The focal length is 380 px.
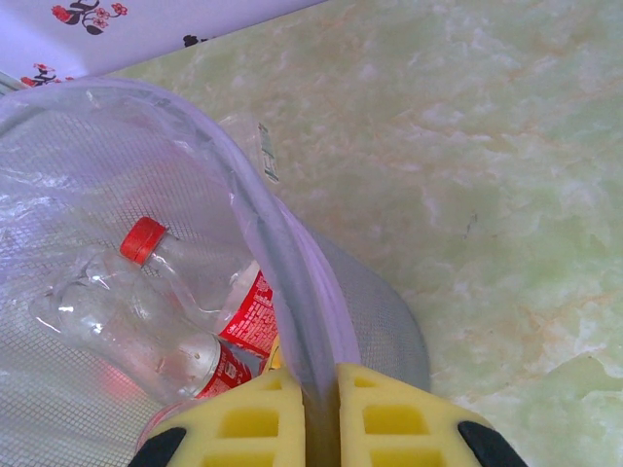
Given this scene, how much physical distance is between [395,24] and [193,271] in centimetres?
35.4

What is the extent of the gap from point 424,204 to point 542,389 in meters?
0.180

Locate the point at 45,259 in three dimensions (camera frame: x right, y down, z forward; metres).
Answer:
(-0.168, 0.016, 0.234)

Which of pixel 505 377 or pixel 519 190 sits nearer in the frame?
pixel 505 377

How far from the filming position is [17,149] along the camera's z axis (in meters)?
0.179

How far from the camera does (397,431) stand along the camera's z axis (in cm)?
7.2

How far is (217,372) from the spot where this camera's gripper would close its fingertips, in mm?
192

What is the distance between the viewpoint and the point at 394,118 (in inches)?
15.61

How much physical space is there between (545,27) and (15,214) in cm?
44.9

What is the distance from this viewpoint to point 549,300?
0.301m

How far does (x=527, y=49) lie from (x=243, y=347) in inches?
14.49

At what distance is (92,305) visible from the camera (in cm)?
24.2

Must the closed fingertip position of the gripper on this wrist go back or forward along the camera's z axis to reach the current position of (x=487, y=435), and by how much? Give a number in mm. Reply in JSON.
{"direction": "back", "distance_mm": 33}

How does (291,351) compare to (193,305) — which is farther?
(193,305)

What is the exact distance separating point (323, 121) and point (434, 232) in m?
0.182

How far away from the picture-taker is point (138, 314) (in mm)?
253

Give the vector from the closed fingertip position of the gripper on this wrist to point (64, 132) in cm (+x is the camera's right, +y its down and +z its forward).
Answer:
(-11.9, -8.4, 8.4)

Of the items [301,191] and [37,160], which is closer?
[37,160]

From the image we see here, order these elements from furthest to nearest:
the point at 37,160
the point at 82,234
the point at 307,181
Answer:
the point at 307,181
the point at 82,234
the point at 37,160

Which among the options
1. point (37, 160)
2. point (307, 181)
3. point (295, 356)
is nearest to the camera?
point (295, 356)

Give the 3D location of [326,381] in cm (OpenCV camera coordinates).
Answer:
(0.3, 3.1, 8.0)

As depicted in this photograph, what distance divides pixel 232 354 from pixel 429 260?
0.192m

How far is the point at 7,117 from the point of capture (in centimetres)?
16.3

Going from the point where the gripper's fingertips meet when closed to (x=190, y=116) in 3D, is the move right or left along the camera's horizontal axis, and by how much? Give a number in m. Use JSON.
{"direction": "left", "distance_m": 0.039}

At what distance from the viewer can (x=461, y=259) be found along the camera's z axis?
33.7cm

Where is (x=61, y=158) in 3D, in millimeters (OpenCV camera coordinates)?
(-128, -39, 191)

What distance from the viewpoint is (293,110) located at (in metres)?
0.456
